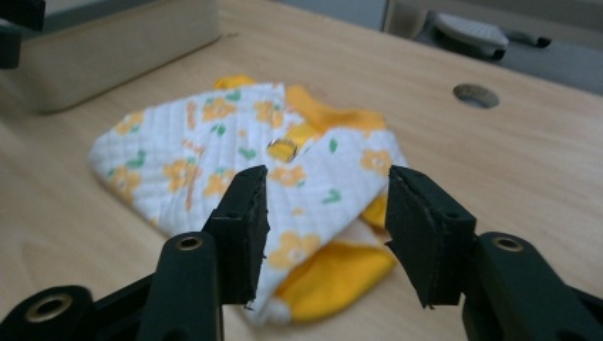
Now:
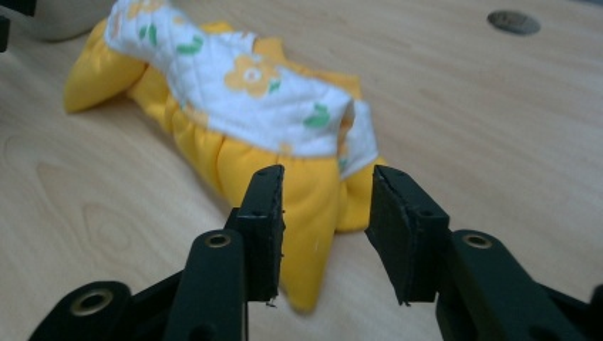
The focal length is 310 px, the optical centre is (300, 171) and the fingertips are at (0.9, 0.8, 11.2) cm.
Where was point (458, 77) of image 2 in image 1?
[429, 149]
